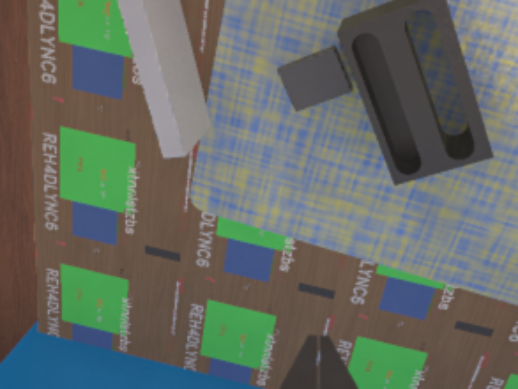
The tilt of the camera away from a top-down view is 31°.
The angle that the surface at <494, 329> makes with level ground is 0°.
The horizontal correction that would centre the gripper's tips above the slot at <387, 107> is 0.04 m.
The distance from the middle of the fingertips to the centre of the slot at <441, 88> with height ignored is 0.05 m.
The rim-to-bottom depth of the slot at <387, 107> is 0.03 m.
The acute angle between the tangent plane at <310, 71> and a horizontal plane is 0°.
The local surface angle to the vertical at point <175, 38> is 0°.
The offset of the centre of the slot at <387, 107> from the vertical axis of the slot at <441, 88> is 0.04 m.
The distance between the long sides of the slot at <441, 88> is 0.02 m.
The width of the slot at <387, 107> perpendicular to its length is 0.02 m.
